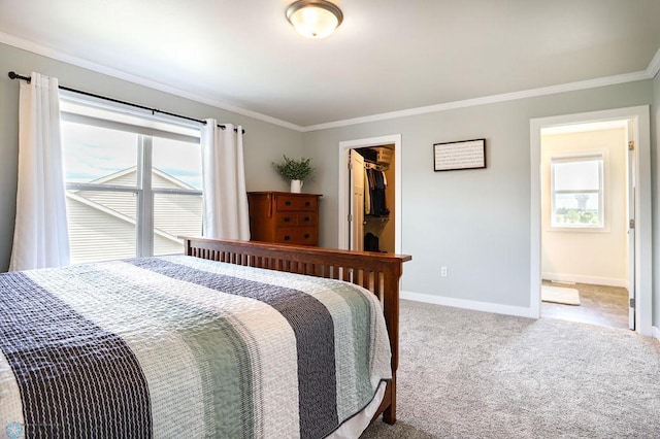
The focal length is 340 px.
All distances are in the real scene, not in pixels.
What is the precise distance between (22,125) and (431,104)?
3715mm

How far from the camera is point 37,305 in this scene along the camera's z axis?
1.23m

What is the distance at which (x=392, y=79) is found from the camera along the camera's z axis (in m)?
3.16

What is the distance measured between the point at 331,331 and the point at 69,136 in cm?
281

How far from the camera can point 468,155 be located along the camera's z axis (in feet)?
12.4

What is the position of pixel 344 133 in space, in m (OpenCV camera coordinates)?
(0.20, -1.17, 4.63)

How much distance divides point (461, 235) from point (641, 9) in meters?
2.33

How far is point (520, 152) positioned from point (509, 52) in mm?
1231

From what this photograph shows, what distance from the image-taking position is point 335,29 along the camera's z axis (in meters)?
2.24

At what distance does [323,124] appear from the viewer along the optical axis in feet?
15.7

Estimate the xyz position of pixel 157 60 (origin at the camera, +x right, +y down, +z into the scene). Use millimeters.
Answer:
(-1392, -1284, 2756)

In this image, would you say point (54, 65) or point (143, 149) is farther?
point (143, 149)

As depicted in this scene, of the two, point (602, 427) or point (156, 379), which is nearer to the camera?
point (156, 379)

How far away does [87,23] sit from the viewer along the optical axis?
7.31 feet

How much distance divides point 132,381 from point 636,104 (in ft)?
13.5

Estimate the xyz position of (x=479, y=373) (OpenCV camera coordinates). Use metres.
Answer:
(0.97, 1.00, 2.21)

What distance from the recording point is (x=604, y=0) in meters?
1.96

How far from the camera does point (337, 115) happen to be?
4391 millimetres

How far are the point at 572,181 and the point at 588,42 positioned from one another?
11.2 ft

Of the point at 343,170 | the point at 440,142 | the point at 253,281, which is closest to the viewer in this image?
the point at 253,281

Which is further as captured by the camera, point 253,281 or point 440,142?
point 440,142

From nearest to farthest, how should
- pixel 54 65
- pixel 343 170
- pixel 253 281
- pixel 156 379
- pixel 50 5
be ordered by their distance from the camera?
pixel 156 379 → pixel 253 281 → pixel 50 5 → pixel 54 65 → pixel 343 170

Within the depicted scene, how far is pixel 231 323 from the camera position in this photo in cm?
105
